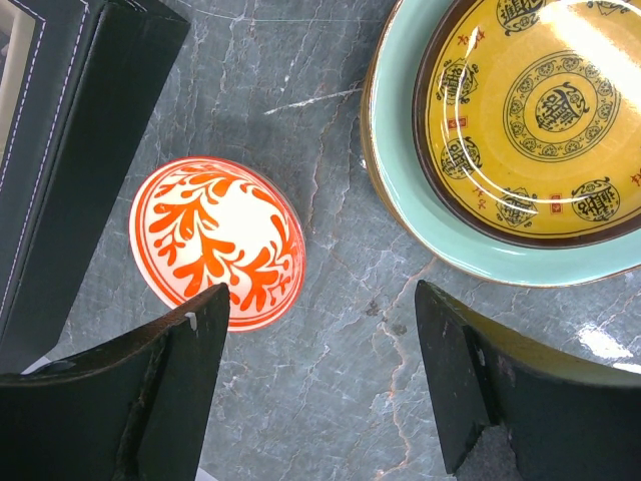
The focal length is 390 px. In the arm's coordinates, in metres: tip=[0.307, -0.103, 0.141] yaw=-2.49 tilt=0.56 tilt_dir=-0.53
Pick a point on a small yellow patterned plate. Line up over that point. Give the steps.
Small yellow patterned plate: pixel (526, 114)
Spot straight below the gripper: (368, 202)
Offset right in the image ≈ 0.085 m
Offset up in the image ≈ 0.060 m
Image right, in the arm's axes = (cos(yaw), sin(yaw)) = (cos(-2.49), sin(-2.49)) = (-0.795, -0.606)
Image up, in the arm's axes = (-sin(yaw), cos(yaw)) = (0.606, -0.795)
Move = offset right * image right + offset up * image up = 0.085 * (-0.795, -0.606) + 0.060 * (0.606, -0.795) = (-0.031, -0.099) m
New position = tip + move = (0.307, -0.103) + (-0.031, -0.099) = (0.276, -0.202) m
Distance to move = sqrt((-0.031)^2 + (-0.099)^2) = 0.104 m
Lined up before the move (within 0.02 m)? 0.104 >= 0.02, so no
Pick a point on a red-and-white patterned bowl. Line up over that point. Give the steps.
Red-and-white patterned bowl: pixel (210, 222)
Spot straight below the gripper: (368, 202)
Offset right in the image ≈ -0.111 m
Offset up in the image ≈ -0.016 m
Image right, in the arm's axes = (cos(yaw), sin(yaw)) = (cos(-2.49), sin(-2.49)) = (-0.795, -0.606)
Image up, in the arm's axes = (-sin(yaw), cos(yaw)) = (0.606, -0.795)
Move = offset right * image right + offset up * image up = -0.111 * (-0.795, -0.606) + (-0.016) * (0.606, -0.795) = (0.079, 0.080) m
New position = tip + move = (0.307, -0.103) + (0.079, 0.080) = (0.386, -0.023) m
Distance to move = sqrt(0.079^2 + 0.080^2) = 0.112 m
Lined up before the move (within 0.02 m)? 0.112 >= 0.02, so no
